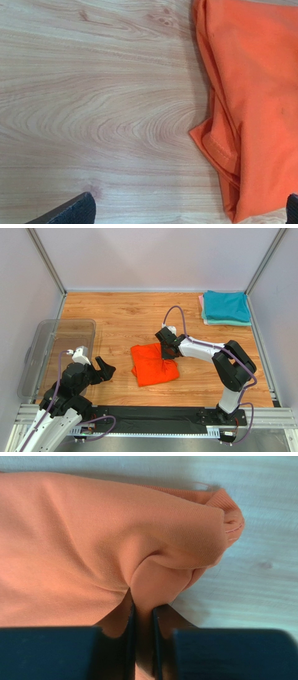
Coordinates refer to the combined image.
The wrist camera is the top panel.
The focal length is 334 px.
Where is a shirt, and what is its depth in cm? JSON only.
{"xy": [283, 100], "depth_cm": 33.9}
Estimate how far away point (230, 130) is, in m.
0.315
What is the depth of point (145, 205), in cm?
28.7
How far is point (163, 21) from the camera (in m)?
0.306
